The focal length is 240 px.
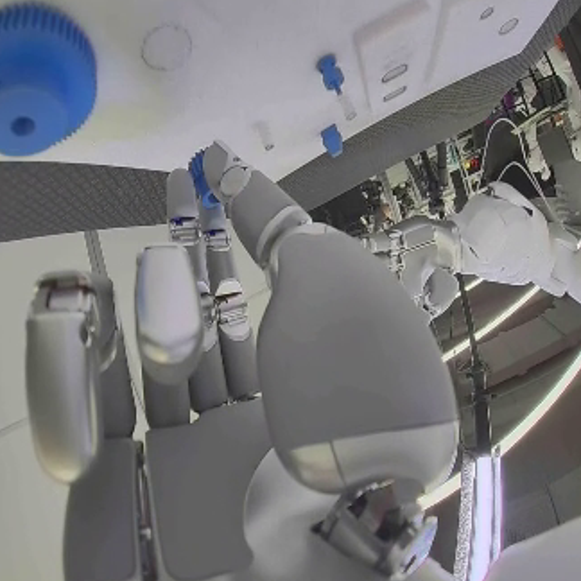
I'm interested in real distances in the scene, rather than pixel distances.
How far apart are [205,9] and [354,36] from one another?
9.6cm

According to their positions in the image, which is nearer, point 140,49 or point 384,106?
point 140,49

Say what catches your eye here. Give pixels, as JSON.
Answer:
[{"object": "gear", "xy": [24, 78]}]

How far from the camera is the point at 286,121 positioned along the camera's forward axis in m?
0.190

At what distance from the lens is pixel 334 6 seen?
0.293 feet

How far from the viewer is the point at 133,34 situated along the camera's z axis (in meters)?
0.062

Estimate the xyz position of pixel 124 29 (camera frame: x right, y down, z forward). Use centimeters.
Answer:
(-6.4, -8.0, 5.7)

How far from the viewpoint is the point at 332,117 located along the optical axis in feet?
0.710

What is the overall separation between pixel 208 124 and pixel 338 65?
0.323 feet

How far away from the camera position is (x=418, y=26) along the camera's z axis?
0.110 metres

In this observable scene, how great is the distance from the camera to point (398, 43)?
12.4 centimetres

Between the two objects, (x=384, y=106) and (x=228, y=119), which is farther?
(x=384, y=106)

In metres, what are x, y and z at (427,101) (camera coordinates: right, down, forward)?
(0.188, -0.194, 0.255)

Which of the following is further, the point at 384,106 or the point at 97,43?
the point at 384,106

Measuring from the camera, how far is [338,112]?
0.692 feet

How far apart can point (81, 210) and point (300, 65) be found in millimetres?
211

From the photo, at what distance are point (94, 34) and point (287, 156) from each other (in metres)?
0.239

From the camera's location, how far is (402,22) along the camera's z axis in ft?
0.347
